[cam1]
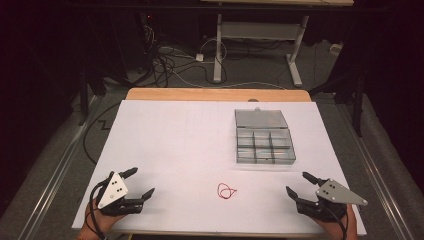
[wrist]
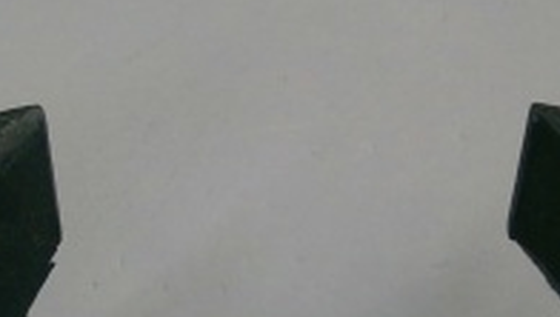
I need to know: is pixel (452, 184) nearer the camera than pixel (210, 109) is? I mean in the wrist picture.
yes
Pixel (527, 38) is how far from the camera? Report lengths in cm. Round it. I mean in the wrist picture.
approximately 22 cm
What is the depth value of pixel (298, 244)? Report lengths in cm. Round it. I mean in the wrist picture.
approximately 18 cm
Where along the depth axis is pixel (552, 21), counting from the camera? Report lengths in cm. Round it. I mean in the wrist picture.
approximately 22 cm
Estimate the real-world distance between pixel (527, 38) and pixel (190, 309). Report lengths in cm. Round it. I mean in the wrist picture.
approximately 15 cm
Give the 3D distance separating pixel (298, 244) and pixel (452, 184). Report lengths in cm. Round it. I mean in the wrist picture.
approximately 5 cm
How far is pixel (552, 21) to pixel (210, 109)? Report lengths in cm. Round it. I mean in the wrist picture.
approximately 13 cm
